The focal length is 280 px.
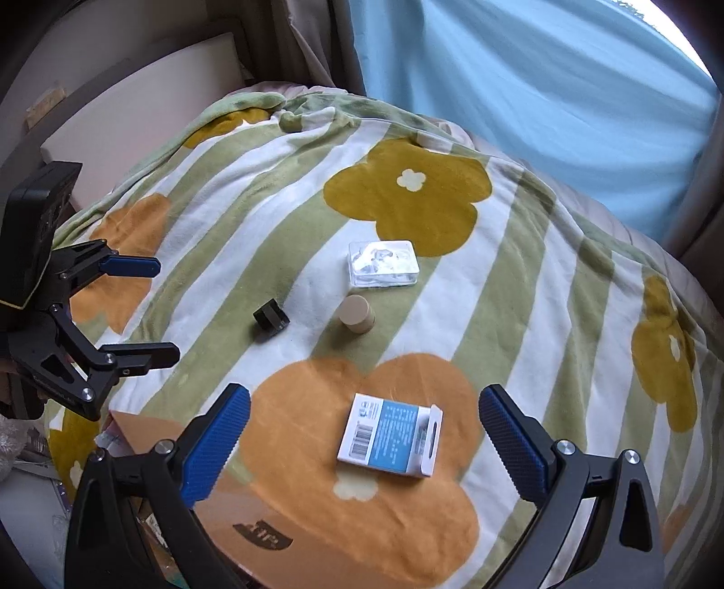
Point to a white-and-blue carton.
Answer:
[390, 435]

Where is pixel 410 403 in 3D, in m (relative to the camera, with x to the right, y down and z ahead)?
(0.050, 0.102, 0.271)

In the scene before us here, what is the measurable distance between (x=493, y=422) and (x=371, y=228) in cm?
30.3

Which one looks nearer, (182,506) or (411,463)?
(182,506)

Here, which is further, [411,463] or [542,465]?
[411,463]

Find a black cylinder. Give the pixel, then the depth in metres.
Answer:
[271,318], 0.296 metres

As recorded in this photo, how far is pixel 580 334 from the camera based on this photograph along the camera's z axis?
0.919 ft

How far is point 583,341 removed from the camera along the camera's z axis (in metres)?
0.275

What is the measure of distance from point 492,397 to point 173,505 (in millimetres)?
108

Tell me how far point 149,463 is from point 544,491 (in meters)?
0.111

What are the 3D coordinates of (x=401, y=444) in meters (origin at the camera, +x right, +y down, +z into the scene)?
(0.036, 0.130, 0.233)

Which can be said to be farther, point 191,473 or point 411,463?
point 411,463

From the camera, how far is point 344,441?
237 millimetres

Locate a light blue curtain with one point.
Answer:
(520, 68)

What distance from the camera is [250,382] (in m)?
0.280

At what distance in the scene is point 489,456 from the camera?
242 millimetres

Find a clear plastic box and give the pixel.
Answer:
(383, 263)

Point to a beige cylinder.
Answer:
(357,314)

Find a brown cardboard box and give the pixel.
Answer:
[212,512]

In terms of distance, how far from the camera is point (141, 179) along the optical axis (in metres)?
0.336

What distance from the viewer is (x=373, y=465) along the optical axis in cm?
22.2

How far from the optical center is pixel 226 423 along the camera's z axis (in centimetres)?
8.4

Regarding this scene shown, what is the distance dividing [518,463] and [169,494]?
10.0 centimetres
